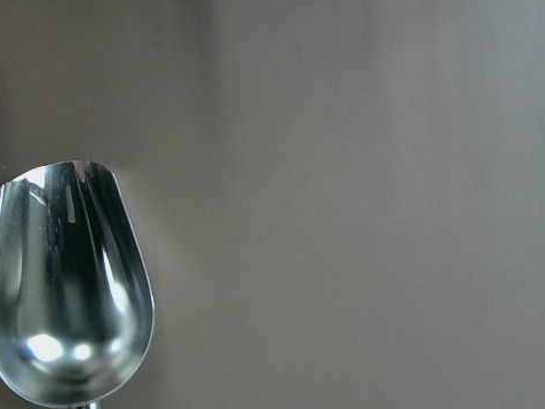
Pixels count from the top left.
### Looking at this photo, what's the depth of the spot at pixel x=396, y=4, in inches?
14.3 in

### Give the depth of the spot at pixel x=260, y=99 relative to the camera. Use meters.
0.358 m

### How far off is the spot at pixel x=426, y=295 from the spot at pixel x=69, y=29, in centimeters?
30.2 cm

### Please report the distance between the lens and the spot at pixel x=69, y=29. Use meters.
0.346 m

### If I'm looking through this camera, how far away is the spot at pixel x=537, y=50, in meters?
0.372 m

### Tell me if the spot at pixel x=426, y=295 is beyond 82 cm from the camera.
no

